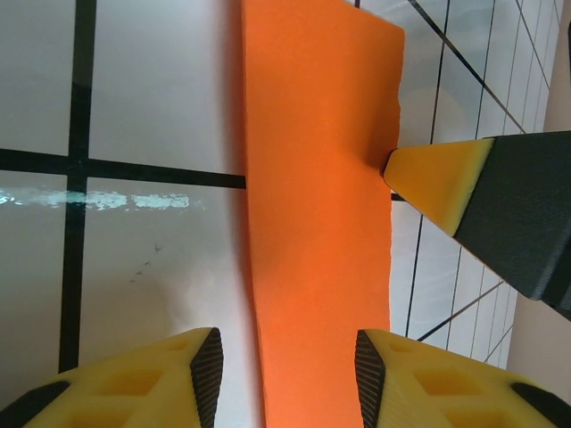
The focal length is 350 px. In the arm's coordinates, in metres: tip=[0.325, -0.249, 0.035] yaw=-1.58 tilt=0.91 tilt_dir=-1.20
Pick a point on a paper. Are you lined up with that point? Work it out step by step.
Paper: at (285, 343)
Spot straight below the gripper: (223, 316)
Error right in the picture ≈ 0.027 m
Error up in the picture ≈ -0.020 m
Picture right, in the arm's axes = (cos(yaw), sin(yaw)) = (cos(-1.58), sin(-1.58)) = (-0.009, -1.000)
Picture up, in the arm's axes = (-sin(yaw), cos(yaw)) = (1.000, -0.009)
Move = error right × picture right + error up × picture up = 0.027 × (-0.009, -1.000) + (-0.020) × (1.000, -0.009) = (-0.020, -0.027) m
Target = tip + move = (0.325, -0.249) + (-0.020, -0.027) = (0.305, -0.276) m
Length of the move = √((-0.020)² + (-0.027)²) = 0.034 m
Lined up (within 0.02 m)? 0.034 ≥ 0.02, so no
